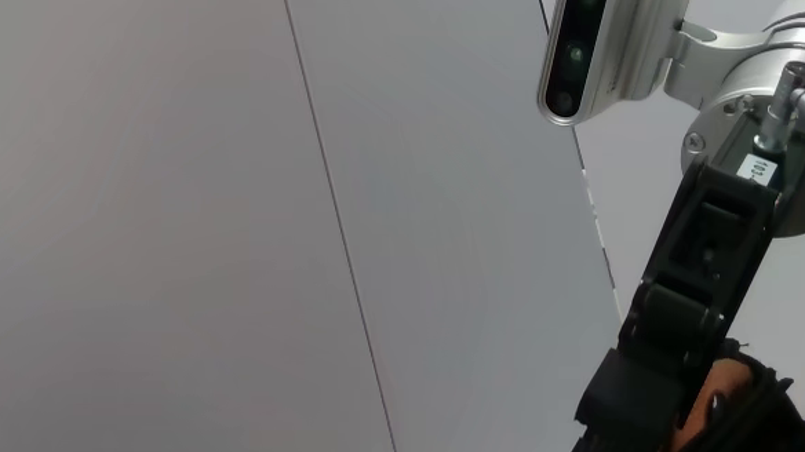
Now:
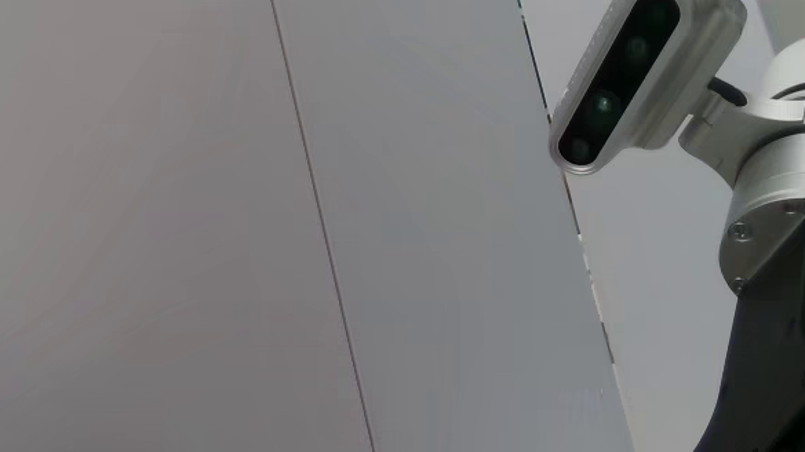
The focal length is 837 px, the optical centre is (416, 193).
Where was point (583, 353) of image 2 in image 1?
[587, 281]
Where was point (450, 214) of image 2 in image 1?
[454, 143]
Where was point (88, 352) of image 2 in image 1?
[99, 272]
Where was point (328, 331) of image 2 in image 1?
[334, 256]
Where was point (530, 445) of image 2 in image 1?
[534, 368]
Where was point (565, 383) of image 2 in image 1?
[569, 310]
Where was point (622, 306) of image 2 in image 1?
[626, 235]
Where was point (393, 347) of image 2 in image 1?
[399, 273]
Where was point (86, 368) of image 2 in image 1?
[97, 288]
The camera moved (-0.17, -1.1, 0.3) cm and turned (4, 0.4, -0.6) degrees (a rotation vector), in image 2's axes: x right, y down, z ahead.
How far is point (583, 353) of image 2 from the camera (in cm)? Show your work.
In image 1: (587, 281)
Lens distortion: small
Without the rotation = (587, 281) rotated by (-4, -0.4, 0.6) degrees = (581, 342)
Parallax in y = 342 − 353 = -11 px
Pixels from centre = 342 − 193 = 149 px
Depth = (focal length × move down − pixels from centre × move ahead) ÷ parallax = (837 × (-1.1) − 149 × 0.3) ÷ (-11) = (-920.7 − 44.7) ÷ (-11) = -965.4 ÷ (-11) = 87.8 cm
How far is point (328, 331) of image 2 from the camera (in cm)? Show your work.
In image 1: (334, 256)
Lens distortion: small
Without the rotation = (334, 256) rotated by (-4, -0.4, 0.6) degrees = (326, 314)
Parallax in y = 314 − 331 = -17 px
Pixels from centre = 314 − 193 = 121 px
Depth = (focal length × move down − pixels from centre × move ahead) ÷ parallax = (837 × (-1.1) − 121 × 0.3) ÷ (-17) = (-920.7 − 36.3) ÷ (-17) = -957 ÷ (-17) = 56.3 cm
